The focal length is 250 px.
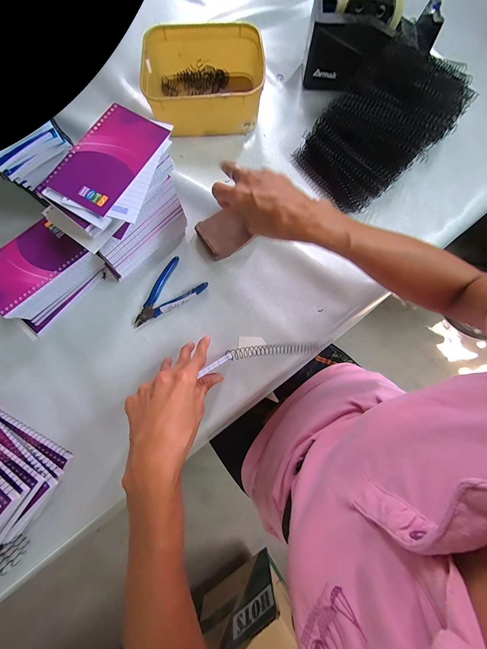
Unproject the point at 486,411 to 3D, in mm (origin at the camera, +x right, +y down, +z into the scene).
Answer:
(173, 62, 178)

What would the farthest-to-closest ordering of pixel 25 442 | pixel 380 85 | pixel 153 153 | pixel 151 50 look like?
pixel 151 50 > pixel 380 85 > pixel 25 442 > pixel 153 153

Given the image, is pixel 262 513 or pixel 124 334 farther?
pixel 262 513

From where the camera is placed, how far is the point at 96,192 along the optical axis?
0.873 ft

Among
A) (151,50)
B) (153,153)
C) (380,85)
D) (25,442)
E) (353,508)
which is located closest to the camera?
(353,508)

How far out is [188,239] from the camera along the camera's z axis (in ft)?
1.323

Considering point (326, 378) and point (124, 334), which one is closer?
point (124, 334)

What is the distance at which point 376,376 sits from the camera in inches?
17.95

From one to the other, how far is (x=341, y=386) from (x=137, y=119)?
0.451 metres

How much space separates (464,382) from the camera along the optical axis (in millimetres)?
206

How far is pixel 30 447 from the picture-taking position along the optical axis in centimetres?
31.9

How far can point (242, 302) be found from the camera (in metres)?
0.380

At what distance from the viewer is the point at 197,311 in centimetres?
37.5

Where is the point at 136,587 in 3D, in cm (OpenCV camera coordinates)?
(-9.0, 22.0, 21.0)

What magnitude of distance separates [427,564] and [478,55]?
0.853 metres

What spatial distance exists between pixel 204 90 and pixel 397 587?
69.4 cm

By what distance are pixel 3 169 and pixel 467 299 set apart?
0.590 meters

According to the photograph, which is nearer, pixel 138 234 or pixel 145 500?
pixel 145 500

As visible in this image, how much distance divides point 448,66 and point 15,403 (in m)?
0.829

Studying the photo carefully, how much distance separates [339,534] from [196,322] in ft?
0.927

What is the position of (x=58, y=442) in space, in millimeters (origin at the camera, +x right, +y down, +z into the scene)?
(-247, 158, 335)

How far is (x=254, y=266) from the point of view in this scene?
0.393m

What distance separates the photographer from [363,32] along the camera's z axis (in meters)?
0.385
